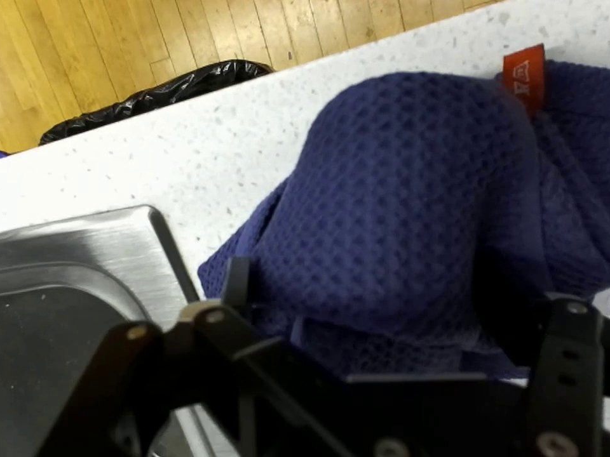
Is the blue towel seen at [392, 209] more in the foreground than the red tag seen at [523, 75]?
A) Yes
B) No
A
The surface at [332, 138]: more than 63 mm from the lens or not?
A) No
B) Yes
B
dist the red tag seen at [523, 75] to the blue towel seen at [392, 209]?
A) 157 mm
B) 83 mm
B
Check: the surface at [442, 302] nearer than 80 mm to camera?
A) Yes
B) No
B
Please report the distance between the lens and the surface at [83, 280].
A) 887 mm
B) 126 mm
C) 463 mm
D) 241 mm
D
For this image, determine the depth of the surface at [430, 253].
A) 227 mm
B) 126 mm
B
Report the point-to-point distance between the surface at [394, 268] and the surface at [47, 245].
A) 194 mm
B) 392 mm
A
